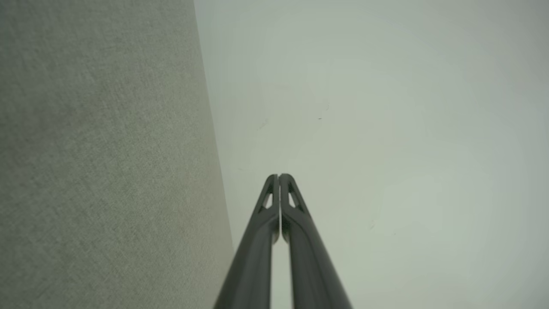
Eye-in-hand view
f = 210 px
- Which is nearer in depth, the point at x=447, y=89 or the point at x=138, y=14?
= point at x=138, y=14
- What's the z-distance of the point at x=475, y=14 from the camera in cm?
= 45.2
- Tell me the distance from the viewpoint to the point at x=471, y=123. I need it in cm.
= 56.0
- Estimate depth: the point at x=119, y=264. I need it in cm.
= 15.2
